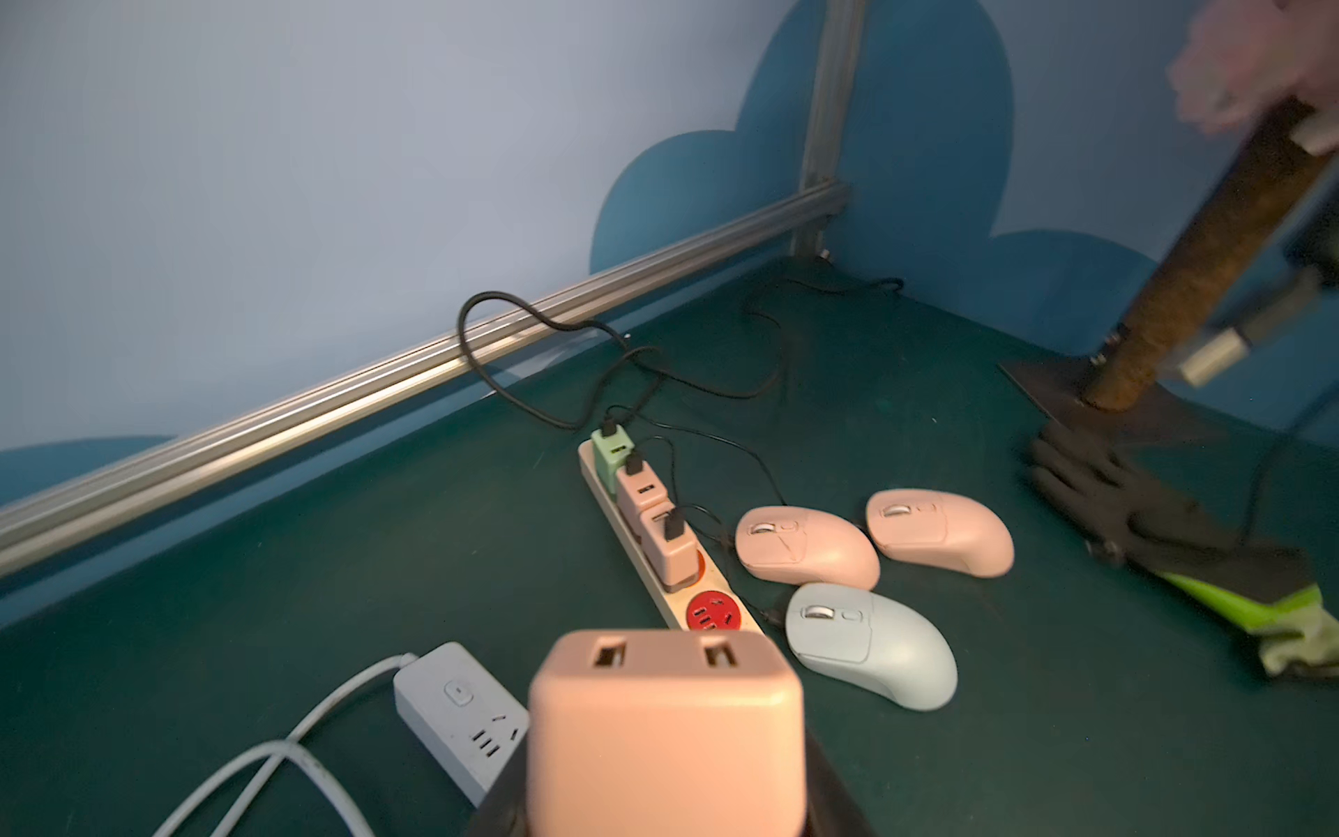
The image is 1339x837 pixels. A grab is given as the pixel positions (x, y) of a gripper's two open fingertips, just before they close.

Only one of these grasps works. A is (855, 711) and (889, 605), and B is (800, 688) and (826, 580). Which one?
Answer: A

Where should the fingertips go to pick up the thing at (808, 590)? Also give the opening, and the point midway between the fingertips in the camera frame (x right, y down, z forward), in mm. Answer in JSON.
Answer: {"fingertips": [[884, 734], [887, 595]], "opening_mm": 89, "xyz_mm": [146, 124, 304]}

